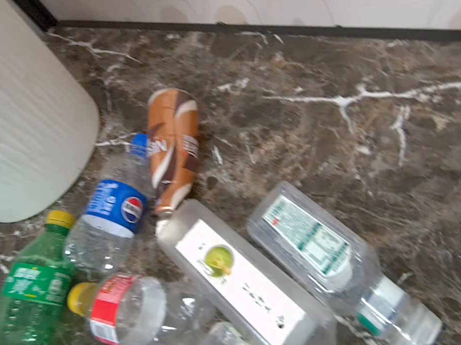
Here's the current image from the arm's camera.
- Can you estimate how wide the blue label at pixel (117, 207) actually is?
A: 10.1cm B: 3.2cm C: 5.6cm
- C
- Estimate the distance between the camera and the blue label at pixel (117, 207).
A: 35.6cm B: 17.5cm
- A
